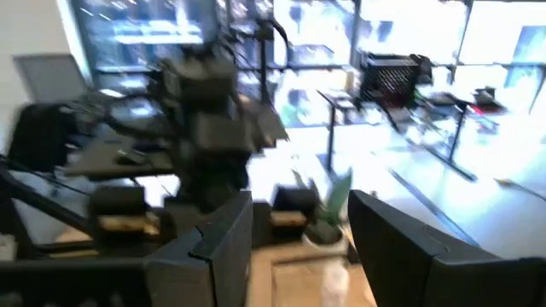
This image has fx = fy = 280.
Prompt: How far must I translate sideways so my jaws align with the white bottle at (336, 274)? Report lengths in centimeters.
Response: 7 right

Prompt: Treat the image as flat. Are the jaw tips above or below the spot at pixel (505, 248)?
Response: above

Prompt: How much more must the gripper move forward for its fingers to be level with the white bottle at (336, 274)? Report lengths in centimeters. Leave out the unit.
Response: 19

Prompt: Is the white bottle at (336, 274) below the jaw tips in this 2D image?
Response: yes

